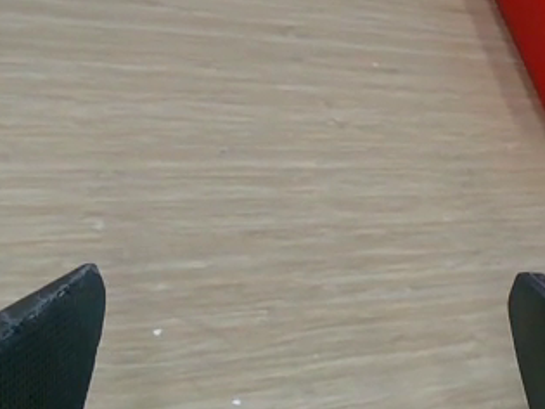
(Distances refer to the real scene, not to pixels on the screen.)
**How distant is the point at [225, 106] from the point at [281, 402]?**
20.1 cm

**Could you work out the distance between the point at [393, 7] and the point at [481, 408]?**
33.4 cm

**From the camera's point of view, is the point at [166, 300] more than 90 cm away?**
No

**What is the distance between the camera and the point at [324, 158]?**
47.9 cm

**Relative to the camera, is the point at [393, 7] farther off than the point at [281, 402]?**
Yes

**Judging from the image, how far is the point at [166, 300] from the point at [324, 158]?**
15.4 cm

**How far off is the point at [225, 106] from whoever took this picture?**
47.1 cm

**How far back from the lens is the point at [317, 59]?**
51.9 cm

